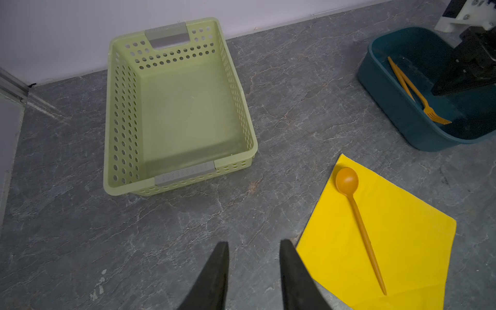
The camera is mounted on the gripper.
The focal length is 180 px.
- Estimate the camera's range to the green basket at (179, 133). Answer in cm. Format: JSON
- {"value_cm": 34.6}
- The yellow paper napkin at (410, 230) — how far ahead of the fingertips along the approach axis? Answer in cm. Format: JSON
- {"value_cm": 13.5}
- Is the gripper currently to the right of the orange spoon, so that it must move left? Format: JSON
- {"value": false}
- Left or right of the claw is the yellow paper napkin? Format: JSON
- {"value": "right"}
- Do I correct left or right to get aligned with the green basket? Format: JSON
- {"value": "left"}
